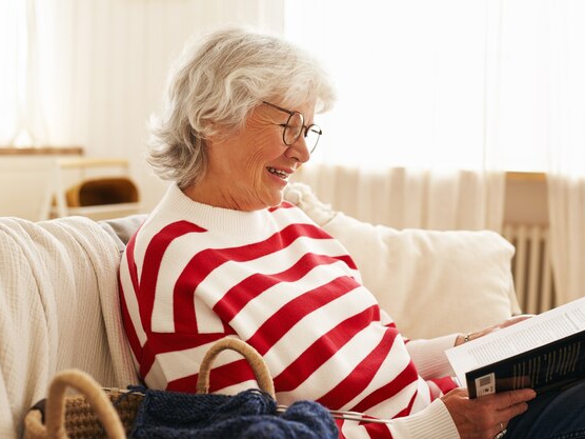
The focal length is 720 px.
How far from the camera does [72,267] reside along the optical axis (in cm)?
125

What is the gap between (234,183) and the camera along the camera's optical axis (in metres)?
1.37

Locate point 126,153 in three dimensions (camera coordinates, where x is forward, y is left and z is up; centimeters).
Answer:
(402, 93, 37)

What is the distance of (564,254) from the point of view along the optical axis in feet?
9.02

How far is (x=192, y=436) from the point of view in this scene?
910 mm

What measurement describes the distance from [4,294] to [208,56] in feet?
1.89

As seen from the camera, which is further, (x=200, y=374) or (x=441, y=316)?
(x=441, y=316)

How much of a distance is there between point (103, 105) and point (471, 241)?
273cm

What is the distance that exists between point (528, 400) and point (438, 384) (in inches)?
11.4

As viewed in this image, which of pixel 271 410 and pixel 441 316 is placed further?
pixel 441 316

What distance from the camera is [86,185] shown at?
11.7ft

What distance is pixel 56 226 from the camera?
1324 millimetres

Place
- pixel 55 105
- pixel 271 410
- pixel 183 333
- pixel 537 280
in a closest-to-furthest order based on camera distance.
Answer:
pixel 271 410 < pixel 183 333 < pixel 537 280 < pixel 55 105

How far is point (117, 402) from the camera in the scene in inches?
41.1

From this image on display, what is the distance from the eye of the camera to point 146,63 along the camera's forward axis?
3871mm

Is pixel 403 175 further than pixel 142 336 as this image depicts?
Yes

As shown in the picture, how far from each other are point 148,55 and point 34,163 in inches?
34.7

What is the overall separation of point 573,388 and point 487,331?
269mm

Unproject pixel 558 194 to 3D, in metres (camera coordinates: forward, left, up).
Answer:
(2.74, -1.02, 0.10)

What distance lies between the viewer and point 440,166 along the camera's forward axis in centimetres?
298

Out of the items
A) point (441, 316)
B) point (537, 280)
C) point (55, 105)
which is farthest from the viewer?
point (55, 105)

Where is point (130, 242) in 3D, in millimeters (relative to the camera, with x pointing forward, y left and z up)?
(1326, 298, -43)

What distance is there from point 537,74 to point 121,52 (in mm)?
2246
